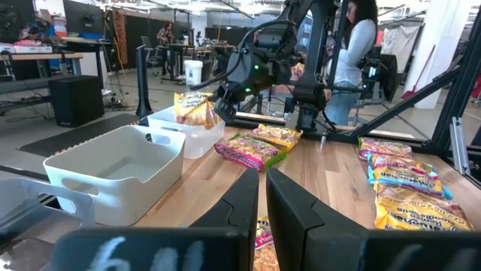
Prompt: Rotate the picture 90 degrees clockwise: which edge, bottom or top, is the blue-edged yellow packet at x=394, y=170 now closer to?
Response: Bottom.

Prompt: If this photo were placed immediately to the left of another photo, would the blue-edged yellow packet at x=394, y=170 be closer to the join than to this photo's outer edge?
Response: Yes.

